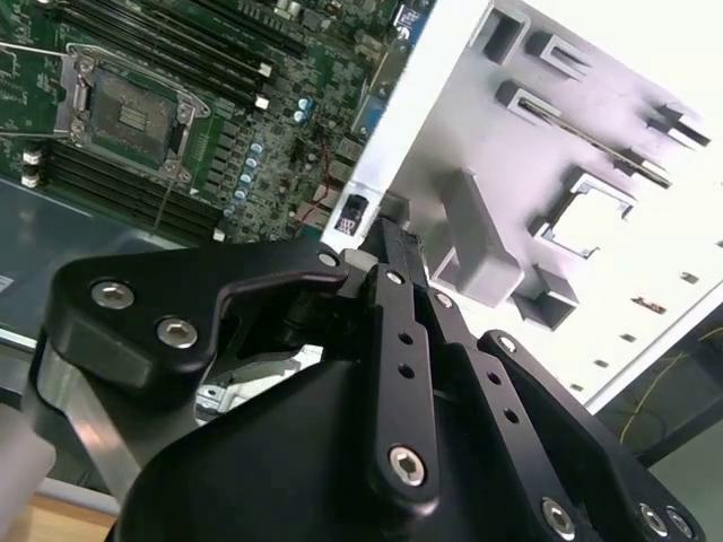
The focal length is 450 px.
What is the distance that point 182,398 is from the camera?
69 millimetres

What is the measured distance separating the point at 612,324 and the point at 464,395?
41.8cm

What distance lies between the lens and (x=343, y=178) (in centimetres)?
33.3

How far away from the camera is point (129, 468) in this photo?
0.200ft

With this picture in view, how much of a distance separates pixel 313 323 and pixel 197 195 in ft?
0.950

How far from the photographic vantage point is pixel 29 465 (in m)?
0.384

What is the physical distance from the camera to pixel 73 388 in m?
0.070

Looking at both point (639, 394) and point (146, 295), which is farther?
point (639, 394)

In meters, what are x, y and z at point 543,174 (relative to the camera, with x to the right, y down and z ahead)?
(0.146, -0.075, 0.354)

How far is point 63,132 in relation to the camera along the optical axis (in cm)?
33.4

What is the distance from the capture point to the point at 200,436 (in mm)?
62

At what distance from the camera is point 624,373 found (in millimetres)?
474

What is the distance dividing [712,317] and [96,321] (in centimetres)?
176.1

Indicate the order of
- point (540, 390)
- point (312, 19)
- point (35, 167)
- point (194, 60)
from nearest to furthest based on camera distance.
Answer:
point (540, 390) → point (312, 19) → point (194, 60) → point (35, 167)

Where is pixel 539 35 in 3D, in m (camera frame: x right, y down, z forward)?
(0.120, -0.156, 0.296)

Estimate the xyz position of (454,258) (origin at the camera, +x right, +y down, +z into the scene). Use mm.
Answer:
(83, -9, 389)

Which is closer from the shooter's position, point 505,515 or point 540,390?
point 505,515

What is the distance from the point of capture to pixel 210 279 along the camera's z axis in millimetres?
85

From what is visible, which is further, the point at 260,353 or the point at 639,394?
the point at 639,394

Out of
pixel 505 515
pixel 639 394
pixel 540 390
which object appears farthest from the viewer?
pixel 639 394

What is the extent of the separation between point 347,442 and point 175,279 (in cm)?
4.2

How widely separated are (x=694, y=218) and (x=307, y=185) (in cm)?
32.8
